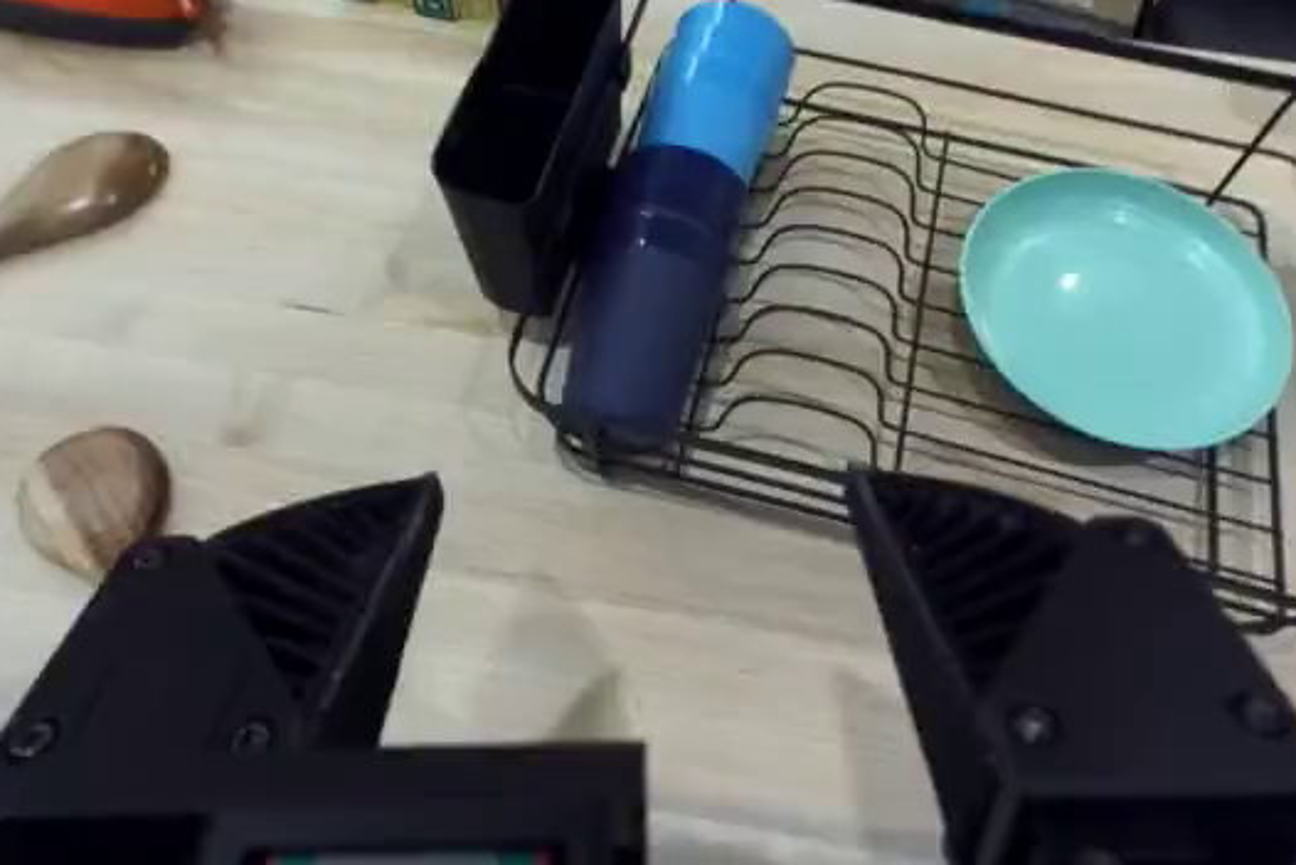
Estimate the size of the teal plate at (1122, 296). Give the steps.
True size ≈ 17.7 cm
Edge pixels: (969, 230), (1282, 386)
Size in the image = √((1282 - 969)² + (386 - 230)²) = 350 px
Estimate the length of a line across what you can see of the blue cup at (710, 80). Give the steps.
True size ≈ 6.9 cm
Edge pixels: (661, 63), (780, 105)
Size in the image = √((780 - 661)² + (105 - 63)²) = 126 px
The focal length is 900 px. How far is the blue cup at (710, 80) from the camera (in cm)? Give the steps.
Depth = focal length · true size / size in the image = 900 · 6.9 / 126 = 49.3 cm
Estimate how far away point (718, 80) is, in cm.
47.7
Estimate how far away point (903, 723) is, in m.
0.422
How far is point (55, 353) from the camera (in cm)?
49.7
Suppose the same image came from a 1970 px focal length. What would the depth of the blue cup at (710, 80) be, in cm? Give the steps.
Depth = focal length · true size / size in the image = 1970 · 6.9 / 126 = 107.9 cm
